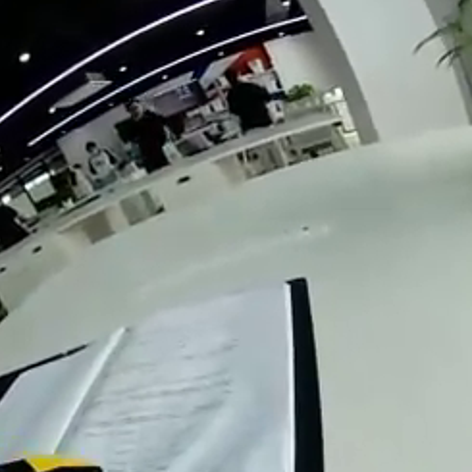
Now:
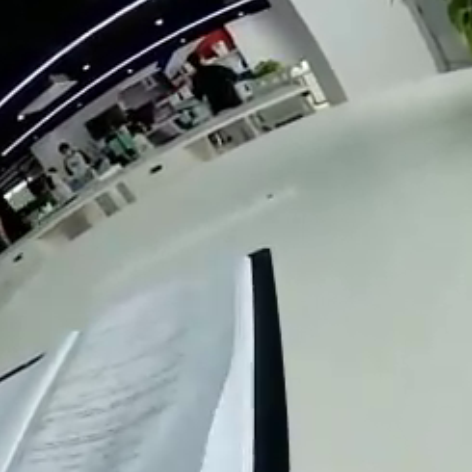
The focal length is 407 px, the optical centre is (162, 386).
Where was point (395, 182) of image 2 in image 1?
[420, 233]
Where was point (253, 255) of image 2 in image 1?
[291, 282]
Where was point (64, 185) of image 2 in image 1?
[86, 183]
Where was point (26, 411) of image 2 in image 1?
[76, 392]
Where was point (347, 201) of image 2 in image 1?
[376, 245]
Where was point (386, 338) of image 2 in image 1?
[402, 366]
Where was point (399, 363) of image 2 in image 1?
[412, 386]
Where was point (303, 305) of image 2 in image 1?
[336, 332]
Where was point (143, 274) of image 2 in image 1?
[183, 284]
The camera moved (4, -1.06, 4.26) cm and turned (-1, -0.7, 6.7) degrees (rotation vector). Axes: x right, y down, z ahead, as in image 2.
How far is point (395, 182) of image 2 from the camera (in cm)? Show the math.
In image 1: (420, 233)
Lens distortion: too large to triangulate
Depth ≈ 29.4 cm
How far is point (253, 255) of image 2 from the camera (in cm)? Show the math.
In image 1: (291, 282)
Lens distortion: too large to triangulate
Depth ≈ 33.1 cm
